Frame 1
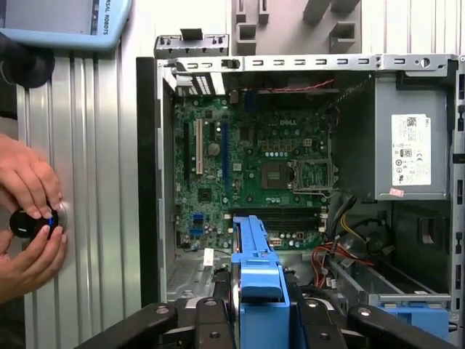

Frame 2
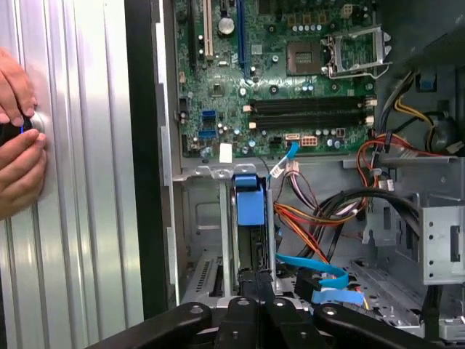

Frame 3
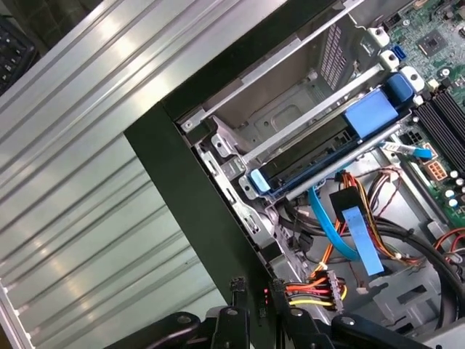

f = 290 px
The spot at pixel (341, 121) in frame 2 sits 35 cm from the camera.
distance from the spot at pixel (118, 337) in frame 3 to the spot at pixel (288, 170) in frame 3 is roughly 37 cm
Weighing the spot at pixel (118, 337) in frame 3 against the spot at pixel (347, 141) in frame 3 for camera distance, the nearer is the spot at pixel (347, 141) in frame 3.
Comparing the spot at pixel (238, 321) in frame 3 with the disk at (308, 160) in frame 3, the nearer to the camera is the spot at pixel (238, 321) in frame 3.
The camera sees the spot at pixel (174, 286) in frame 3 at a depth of 38 cm.
